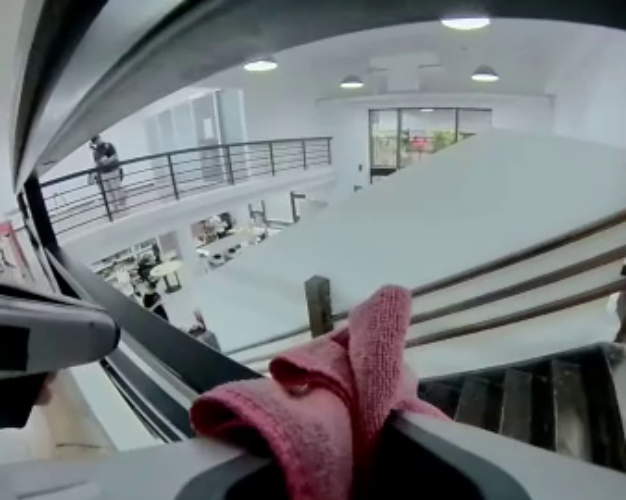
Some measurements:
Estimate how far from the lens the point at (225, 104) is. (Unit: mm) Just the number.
5626

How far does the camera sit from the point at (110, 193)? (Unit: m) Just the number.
4.020

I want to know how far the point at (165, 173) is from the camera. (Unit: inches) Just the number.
186.8

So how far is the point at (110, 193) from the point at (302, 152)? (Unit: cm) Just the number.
417.7

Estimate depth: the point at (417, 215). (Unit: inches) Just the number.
53.6

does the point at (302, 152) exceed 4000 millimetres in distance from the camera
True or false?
true

